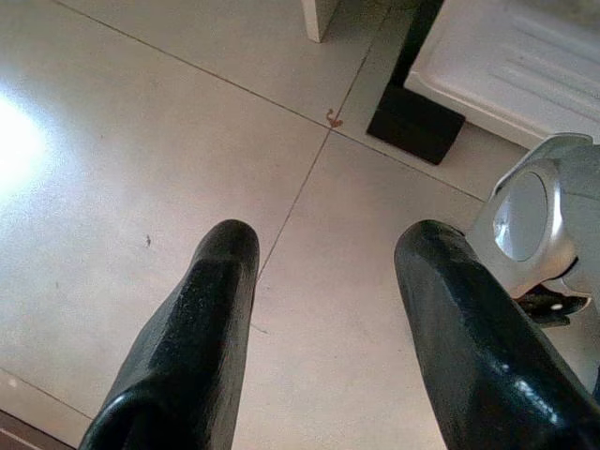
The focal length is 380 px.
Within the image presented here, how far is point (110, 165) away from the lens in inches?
24.15

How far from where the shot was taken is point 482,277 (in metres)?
0.070

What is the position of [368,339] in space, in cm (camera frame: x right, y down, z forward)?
(9.7, 17.1, 56.3)

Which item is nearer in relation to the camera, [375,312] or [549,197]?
[549,197]

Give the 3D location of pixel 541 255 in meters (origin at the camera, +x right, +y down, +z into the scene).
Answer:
(0.172, 0.023, 0.275)

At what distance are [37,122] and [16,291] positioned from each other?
28.4 cm

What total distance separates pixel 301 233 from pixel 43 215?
0.433 meters

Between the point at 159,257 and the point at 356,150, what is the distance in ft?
1.145

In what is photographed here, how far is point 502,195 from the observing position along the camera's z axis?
338mm

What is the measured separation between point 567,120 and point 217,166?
46.0 cm

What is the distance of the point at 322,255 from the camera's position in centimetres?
57.5

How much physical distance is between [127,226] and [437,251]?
614mm

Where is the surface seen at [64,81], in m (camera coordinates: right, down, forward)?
(-0.390, -0.233, 0.621)

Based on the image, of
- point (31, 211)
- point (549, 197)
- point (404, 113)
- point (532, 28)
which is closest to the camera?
point (549, 197)

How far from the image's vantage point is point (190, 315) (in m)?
0.062

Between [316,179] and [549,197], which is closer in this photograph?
[549,197]

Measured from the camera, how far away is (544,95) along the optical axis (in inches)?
16.94

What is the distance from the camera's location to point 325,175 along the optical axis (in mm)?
577

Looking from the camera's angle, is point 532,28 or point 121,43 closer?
point 532,28

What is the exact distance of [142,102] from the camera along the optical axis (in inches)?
23.74

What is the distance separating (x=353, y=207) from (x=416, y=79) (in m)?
0.197

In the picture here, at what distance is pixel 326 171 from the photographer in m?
0.577

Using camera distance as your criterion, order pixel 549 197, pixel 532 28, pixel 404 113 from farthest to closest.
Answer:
pixel 404 113 > pixel 532 28 > pixel 549 197
